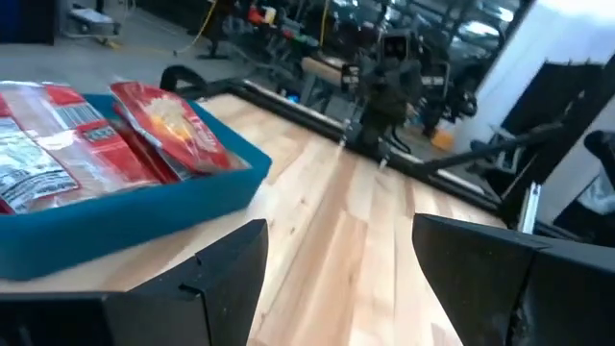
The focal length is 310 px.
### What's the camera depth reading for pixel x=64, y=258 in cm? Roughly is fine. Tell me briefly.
About 25 cm.

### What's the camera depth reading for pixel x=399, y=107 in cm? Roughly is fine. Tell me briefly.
About 59 cm.

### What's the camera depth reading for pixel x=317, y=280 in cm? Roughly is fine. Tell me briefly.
About 38 cm.

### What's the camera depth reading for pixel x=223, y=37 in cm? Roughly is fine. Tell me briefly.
About 342 cm.

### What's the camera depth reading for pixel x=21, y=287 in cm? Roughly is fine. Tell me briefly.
About 23 cm.

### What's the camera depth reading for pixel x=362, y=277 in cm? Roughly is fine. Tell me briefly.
About 42 cm.

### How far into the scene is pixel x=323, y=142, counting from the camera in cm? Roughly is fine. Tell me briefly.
Pixel x=323, y=142 sits about 80 cm away.

